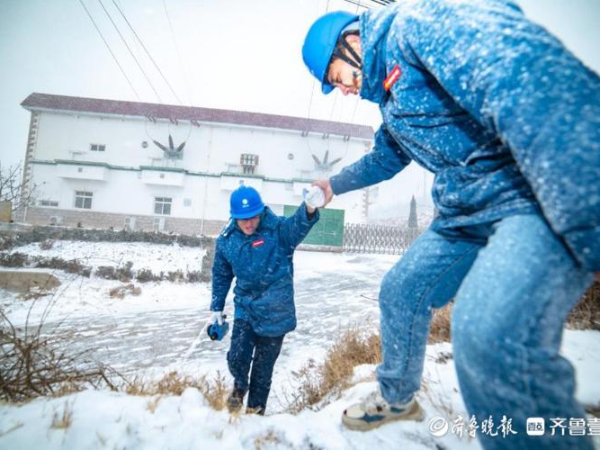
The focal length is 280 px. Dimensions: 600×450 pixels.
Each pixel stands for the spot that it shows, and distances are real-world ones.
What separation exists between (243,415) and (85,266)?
445 inches

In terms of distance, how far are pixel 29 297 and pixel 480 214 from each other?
1140cm

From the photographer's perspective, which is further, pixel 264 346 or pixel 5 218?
pixel 5 218

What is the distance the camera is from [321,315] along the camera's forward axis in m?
6.91

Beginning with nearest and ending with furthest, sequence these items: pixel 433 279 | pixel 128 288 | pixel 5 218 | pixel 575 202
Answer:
pixel 575 202 < pixel 433 279 < pixel 128 288 < pixel 5 218

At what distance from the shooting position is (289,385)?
372 centimetres

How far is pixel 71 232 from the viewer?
46.7 feet

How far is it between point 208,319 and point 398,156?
656 cm

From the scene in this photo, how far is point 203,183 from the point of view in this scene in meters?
24.0

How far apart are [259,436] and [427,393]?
1.08 m

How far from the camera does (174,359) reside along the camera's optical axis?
463 centimetres

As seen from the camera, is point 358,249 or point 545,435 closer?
point 545,435

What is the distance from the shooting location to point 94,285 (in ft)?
30.2

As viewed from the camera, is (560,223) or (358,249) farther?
(358,249)

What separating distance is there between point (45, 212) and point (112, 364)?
2608 centimetres

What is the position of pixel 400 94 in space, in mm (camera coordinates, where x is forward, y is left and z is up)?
(1114, -398, 515)

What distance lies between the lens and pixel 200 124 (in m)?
26.3

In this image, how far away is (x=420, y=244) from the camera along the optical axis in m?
1.40

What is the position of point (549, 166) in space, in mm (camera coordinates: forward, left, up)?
(649, -570, 133)

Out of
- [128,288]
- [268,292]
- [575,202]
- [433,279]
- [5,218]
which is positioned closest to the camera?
[575,202]

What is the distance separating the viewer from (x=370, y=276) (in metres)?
11.6

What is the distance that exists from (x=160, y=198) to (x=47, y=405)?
25.0 metres

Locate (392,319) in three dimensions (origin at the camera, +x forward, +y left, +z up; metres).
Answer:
(1.40, -0.46, -0.47)
